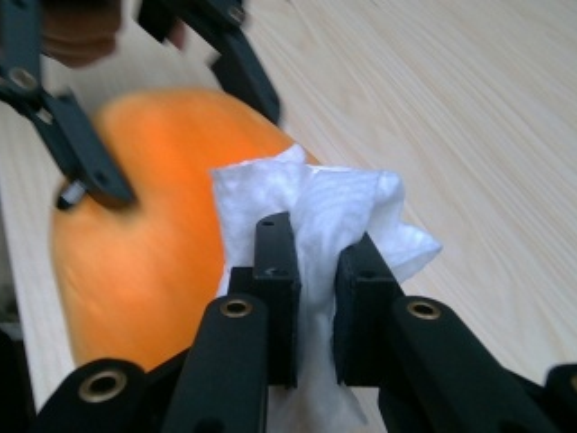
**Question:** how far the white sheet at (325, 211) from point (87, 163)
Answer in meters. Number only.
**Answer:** 0.065

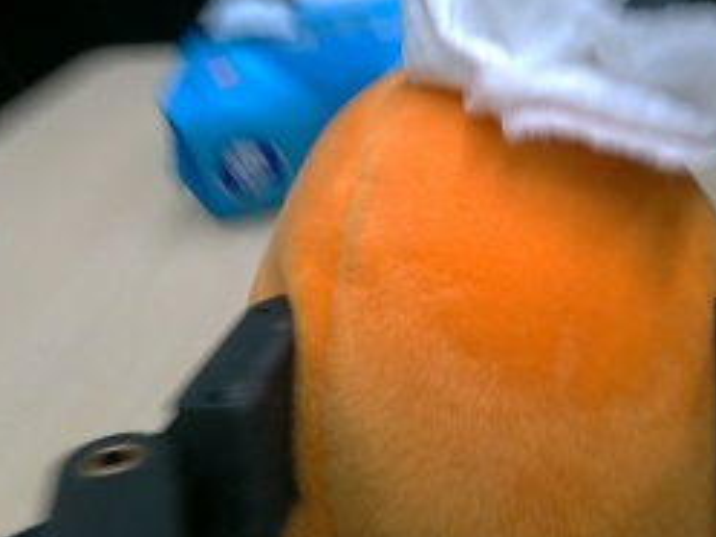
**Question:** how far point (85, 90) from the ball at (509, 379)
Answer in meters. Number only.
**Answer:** 0.570

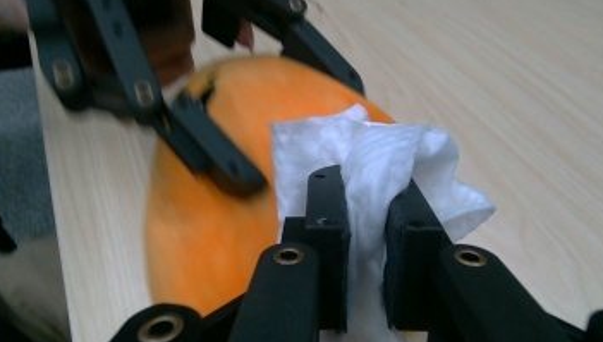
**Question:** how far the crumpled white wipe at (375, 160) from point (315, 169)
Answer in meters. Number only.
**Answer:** 0.018

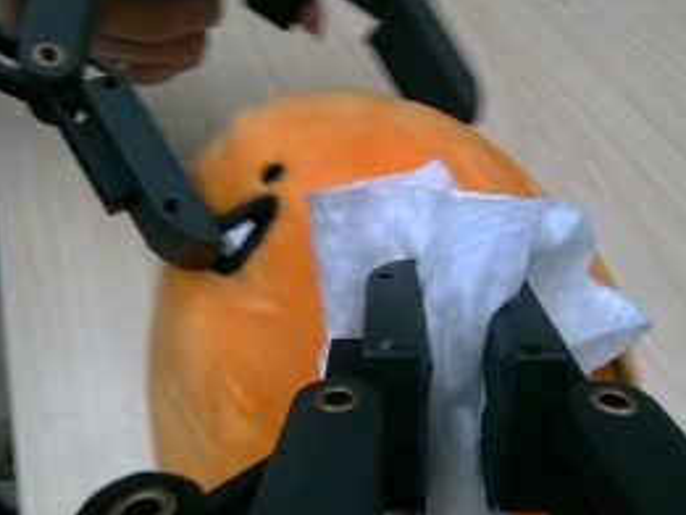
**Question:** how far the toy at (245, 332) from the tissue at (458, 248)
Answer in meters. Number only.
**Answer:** 0.039

